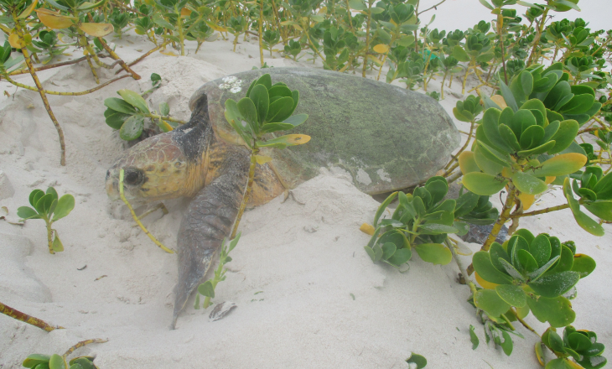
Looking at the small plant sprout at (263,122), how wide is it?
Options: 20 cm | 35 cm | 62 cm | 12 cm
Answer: 20 cm
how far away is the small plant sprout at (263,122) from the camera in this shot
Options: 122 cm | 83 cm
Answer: 83 cm
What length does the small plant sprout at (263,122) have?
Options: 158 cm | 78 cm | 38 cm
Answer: 38 cm
